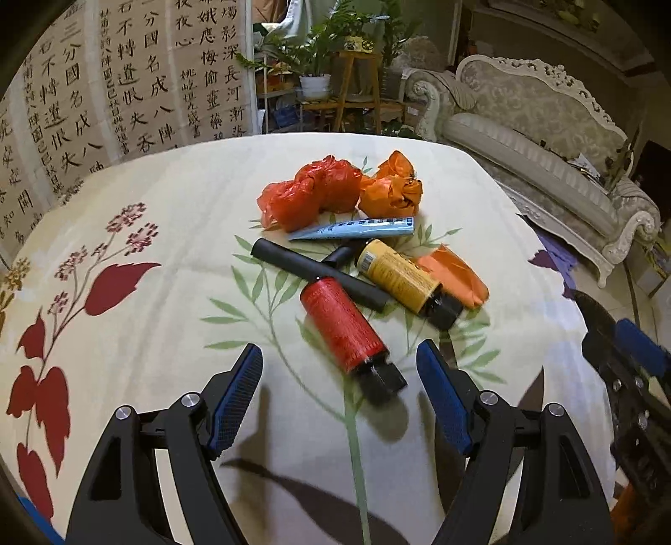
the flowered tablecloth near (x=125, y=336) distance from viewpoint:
126 millimetres
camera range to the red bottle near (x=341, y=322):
123 millimetres
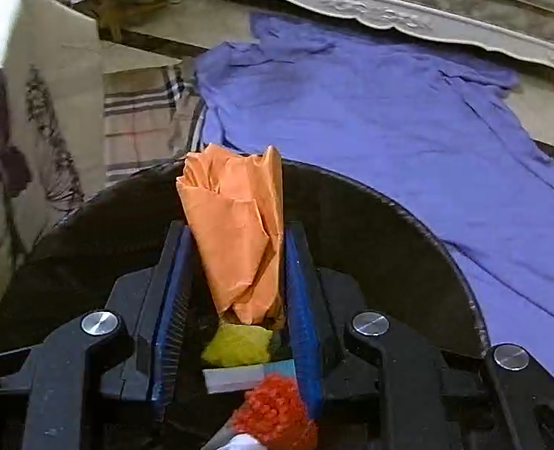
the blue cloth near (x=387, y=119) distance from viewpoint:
1209 millimetres
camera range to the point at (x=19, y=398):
67 millimetres
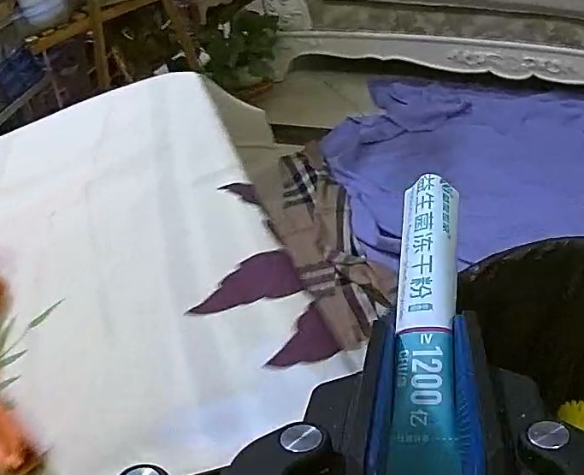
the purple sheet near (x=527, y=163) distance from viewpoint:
1197 millimetres
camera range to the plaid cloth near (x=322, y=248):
1122 millimetres
